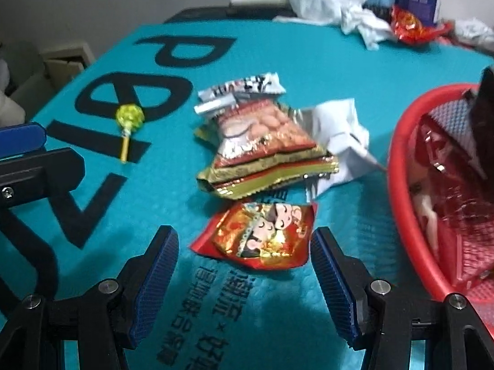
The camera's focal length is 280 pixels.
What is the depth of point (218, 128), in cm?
16.6
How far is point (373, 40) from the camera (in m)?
0.285
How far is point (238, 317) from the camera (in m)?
0.136
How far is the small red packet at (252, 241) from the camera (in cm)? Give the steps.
Physical size ≈ 3.6 cm
Endpoints: (252, 268), (254, 202)
Size in the image = sqrt((254 - 252)^2 + (268 - 202)^2) = 66 px
Distance from the camera = focal length * physical size / size in the image = 280 * 3.6 / 66 = 15.3 cm
